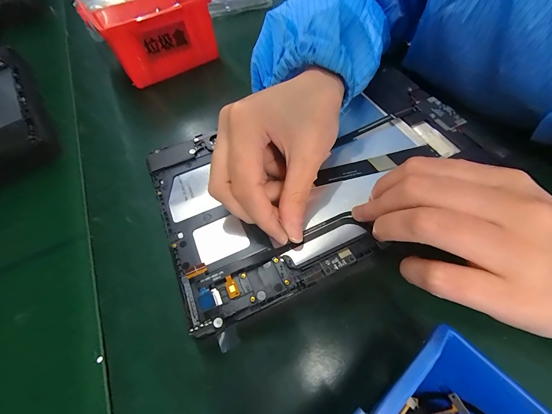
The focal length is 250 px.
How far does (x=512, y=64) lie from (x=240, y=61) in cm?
34.3

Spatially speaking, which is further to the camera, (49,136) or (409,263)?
(49,136)

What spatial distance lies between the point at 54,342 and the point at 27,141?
0.19 m

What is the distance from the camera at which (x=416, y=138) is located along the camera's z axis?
0.20 m

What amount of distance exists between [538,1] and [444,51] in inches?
2.54

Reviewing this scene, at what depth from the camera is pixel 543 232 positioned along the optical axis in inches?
4.00

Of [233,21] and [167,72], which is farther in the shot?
[233,21]

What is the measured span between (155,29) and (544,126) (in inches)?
14.16

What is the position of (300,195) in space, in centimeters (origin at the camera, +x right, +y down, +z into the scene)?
(1.5, -0.7, 15.3)

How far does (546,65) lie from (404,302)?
0.18 m

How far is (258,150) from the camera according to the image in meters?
0.14

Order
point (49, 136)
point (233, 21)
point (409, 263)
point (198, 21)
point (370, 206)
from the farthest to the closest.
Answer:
point (233, 21) → point (198, 21) → point (49, 136) → point (370, 206) → point (409, 263)

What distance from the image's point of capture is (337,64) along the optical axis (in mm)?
169

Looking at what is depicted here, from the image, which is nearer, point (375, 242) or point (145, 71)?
point (375, 242)

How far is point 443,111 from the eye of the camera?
20.9 cm

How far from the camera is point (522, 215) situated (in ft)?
0.34

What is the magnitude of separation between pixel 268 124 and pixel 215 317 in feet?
0.36

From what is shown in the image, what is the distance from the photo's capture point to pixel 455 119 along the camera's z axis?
0.20m

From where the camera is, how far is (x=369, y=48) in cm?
18.6

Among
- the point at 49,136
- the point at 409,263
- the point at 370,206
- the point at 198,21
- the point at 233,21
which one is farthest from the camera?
the point at 233,21

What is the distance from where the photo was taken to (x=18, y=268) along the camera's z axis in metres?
0.19

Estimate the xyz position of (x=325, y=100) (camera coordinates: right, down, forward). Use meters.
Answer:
(0.031, -0.068, 0.159)

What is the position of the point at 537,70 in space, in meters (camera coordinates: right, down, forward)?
(0.179, -0.093, 0.175)
